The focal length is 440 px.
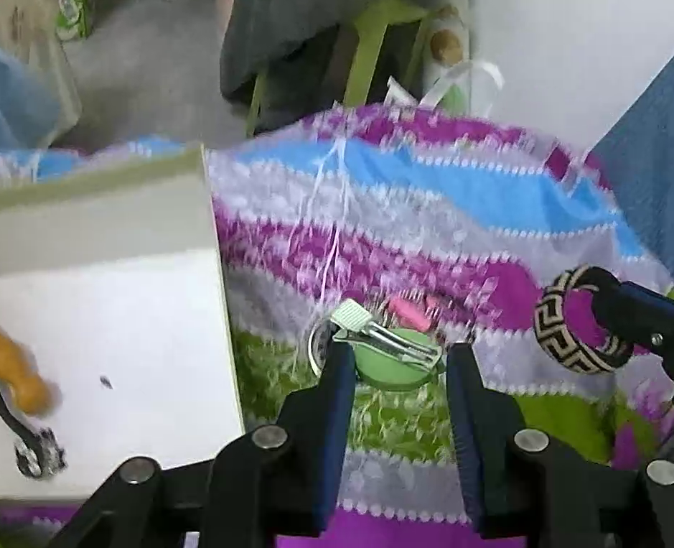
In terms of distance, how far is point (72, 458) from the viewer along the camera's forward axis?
23.4 centimetres

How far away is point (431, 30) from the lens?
757 millimetres

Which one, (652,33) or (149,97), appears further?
(149,97)

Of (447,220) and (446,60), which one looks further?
(446,60)

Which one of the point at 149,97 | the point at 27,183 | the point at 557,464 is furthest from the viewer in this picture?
the point at 149,97

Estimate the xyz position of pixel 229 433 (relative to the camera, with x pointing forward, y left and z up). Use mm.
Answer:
(264, 71, -101)

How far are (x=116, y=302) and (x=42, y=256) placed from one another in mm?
69

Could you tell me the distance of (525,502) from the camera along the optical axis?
6.6 centimetres

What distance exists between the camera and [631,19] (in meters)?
0.417

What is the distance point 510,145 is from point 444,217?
5.01 inches

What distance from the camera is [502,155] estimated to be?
406 mm

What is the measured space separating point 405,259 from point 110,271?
0.235 meters

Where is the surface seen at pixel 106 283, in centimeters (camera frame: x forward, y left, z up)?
(29.9, 17.3, -0.9)

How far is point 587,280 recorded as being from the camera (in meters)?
0.165

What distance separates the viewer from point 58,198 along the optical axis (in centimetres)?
22.5

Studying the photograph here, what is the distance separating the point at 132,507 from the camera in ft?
0.209

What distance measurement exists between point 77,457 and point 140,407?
5.9 cm

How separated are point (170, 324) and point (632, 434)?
0.377m

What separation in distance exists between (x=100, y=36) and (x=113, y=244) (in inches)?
47.27

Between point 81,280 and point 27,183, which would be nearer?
point 27,183

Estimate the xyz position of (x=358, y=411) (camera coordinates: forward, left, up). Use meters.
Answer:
(0.286, -0.013, -0.092)

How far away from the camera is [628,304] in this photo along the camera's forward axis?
0.484ft

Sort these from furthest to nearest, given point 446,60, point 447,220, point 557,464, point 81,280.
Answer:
point 446,60
point 447,220
point 81,280
point 557,464
